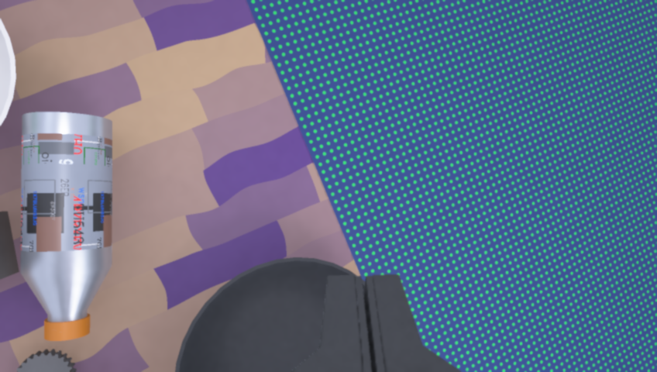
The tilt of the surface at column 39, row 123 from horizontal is 25 degrees.
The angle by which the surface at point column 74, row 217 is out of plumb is 69 degrees.
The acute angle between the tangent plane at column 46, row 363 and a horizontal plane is 0 degrees.
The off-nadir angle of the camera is 17 degrees.
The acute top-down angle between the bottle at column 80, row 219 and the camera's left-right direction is 89 degrees.
